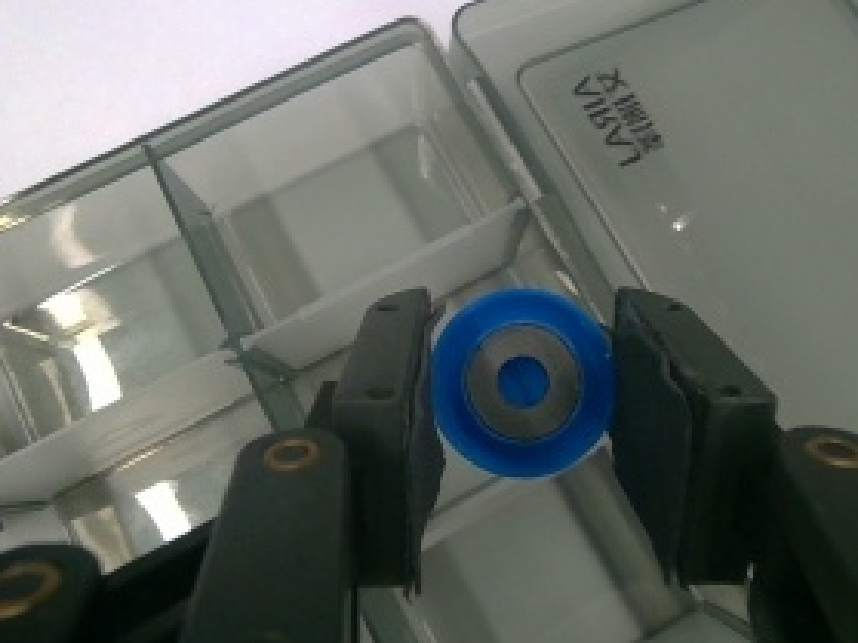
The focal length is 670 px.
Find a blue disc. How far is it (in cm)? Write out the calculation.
Position in the image: (515, 315)
Endpoints: (522, 290), (522, 475)
Apparent size = 475 − 290 = 185 px
Real size ≈ 2.5 cm
Distance from the camera = focal length × real size / apparent size = 670 × 2.5 / 185 = 9.1 cm
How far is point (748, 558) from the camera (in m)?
0.07
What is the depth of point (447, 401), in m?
0.09
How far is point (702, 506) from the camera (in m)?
0.07
